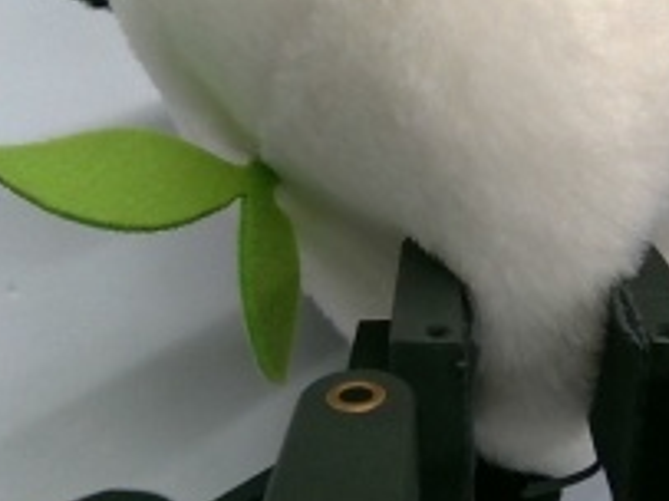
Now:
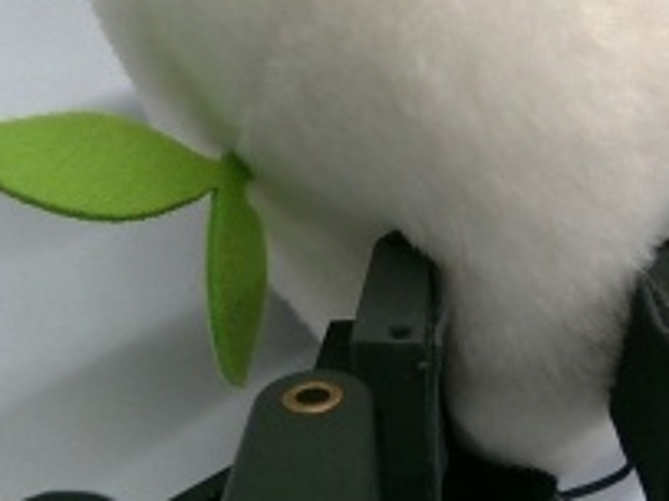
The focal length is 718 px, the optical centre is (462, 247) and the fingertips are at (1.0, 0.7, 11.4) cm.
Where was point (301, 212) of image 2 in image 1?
[327, 214]
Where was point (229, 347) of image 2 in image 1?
[265, 347]
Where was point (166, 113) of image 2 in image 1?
[194, 123]
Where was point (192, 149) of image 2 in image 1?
[220, 157]
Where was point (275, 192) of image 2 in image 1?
[301, 195]
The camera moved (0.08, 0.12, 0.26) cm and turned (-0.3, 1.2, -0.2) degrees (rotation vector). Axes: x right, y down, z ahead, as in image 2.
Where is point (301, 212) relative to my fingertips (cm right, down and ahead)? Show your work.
Match in image 1: (327, 214)
Lens distortion: small
With the camera's turn undone = (327, 214) rotated by (0.3, -1.2, 0.2) degrees = (311, 210)
Shift in x = 311 - 301 = 10 px
Pixels from centre = 311 - 462 = -151 px
Depth = (focal length * move right - pixels from centre * move ahead) / shift = (718 * 0.08 - (-151) * 0.26) / 10 = (57.44 - (-39.26)) / 10 = 96.7 / 10 = 9.7 cm
Right of the camera = (x - centre x) * depth / focal length = (301 - 462) * 9.7 / 718 = -2.2 cm
Down from the camera = (y - centre y) * depth / focal length = (212 - 247) * 9.7 / 718 = -0.5 cm
Offset = (right, down, depth) - fingertips = (-2.2, -0.5, 9.7) - (1.0, 0.7, 11.4) = (-3.2, -1.2, -1.7) cm
Between the fingers? maybe
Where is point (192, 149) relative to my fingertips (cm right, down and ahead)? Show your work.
Match in image 1: (220, 157)
Lens distortion: small
With the camera's turn undone = (220, 157) rotated by (0.3, -1.2, 0.2) degrees = (203, 152)
Shift in x = 203 - 192 = 11 px
Pixels from centre = 203 - 462 = -259 px
Depth = (focal length * move right - pixels from centre * move ahead) / shift = (718 * 0.08 - (-259) * 0.26) / 11 = (57.44 - (-67.34)) / 11 = 124.78 / 11 = 11.3 cm
Right of the camera = (x - centre x) * depth / focal length = (192 - 462) * 11.3 / 718 = -4.2 cm
Down from the camera = (y - centre y) * depth / focal length = (149 - 247) * 11.3 / 718 = -1.5 cm
Offset = (right, down, depth) - fingertips = (-4.2, -1.5, 11.3) - (1.0, 0.7, 11.4) = (-5.2, -2.2, -0.1) cm
Between the fingers? no
